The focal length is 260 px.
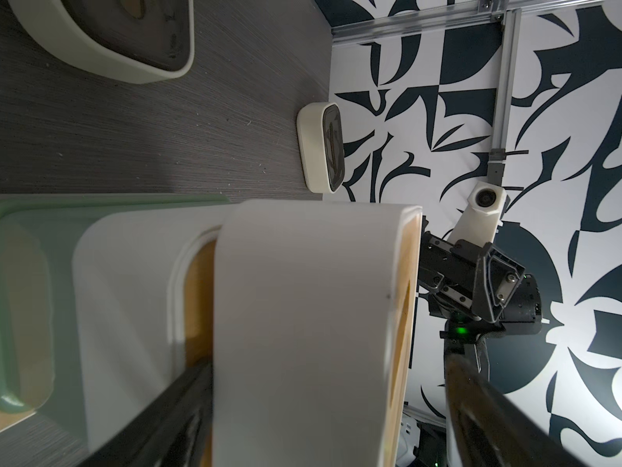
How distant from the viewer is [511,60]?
0.588 m

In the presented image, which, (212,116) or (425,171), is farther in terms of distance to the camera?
(425,171)

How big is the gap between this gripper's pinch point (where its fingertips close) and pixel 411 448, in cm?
51.6

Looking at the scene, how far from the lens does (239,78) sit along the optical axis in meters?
0.432

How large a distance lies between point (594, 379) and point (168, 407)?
2.982 ft

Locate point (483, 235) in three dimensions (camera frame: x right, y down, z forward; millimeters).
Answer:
(206, 2, 299)

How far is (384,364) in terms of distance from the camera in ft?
0.222

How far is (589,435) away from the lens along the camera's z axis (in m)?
0.594

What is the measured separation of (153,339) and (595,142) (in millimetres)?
865

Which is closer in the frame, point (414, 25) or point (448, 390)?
point (448, 390)

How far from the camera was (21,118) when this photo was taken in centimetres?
22.5

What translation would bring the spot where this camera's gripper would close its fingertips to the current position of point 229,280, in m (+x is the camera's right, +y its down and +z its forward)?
(-0.030, -0.034, -0.015)

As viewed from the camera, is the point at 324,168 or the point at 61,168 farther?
the point at 324,168

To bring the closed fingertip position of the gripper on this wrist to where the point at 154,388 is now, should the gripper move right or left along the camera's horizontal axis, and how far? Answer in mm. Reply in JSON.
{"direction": "left", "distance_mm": 59}

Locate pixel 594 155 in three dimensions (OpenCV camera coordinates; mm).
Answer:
(647, -165, 551)

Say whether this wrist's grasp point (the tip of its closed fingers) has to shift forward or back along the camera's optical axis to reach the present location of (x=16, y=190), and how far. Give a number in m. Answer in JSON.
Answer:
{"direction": "forward", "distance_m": 0.134}

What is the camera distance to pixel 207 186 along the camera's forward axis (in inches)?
15.81

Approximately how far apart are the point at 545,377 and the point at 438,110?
694mm

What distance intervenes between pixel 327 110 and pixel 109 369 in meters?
0.592

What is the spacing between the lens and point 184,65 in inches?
10.57

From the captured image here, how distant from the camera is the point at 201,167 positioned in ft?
1.275

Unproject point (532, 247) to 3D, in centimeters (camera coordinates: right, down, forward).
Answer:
(55.0, 3.2, 61.7)

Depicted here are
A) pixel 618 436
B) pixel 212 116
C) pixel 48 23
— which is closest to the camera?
pixel 48 23

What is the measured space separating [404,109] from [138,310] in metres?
0.800

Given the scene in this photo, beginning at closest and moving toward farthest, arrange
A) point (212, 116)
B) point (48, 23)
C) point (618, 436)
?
point (48, 23)
point (212, 116)
point (618, 436)

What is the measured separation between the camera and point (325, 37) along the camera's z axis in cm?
69.3

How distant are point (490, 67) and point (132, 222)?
0.834 m
